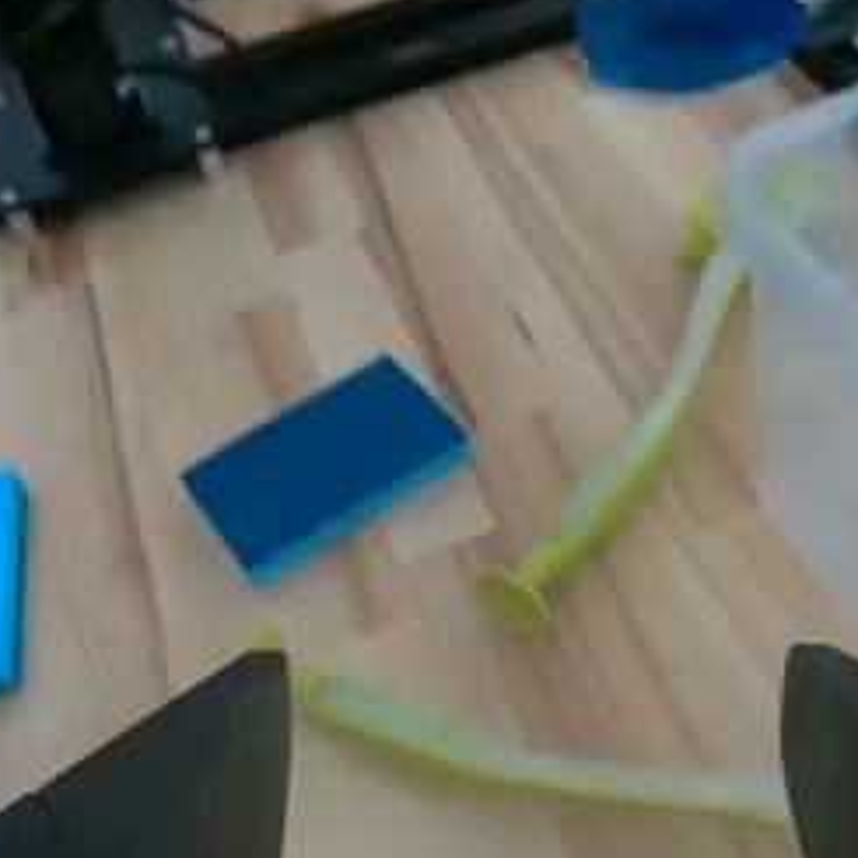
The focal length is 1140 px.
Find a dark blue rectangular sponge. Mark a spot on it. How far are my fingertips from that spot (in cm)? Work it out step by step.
Where the fingertips would meet: pixel (548, 694), depth ≈ 10.9 cm
Dark blue rectangular sponge: pixel (365, 439), depth ≈ 46.7 cm
Ahead = object depth - fingertip depth = 46.7 - 10.9 = 35.8 cm
Right of the fingertips ≈ -4.0 cm
Down from the fingertips ≈ -4.4 cm
Total distance = sqrt(ahead^2 + right^2 + down^2) = sqrt(35.8^2 + (-4.0)^2 + (-4.4)^2) = 36.3 cm
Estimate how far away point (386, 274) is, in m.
0.544
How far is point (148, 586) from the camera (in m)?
0.448
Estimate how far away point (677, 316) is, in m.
0.497
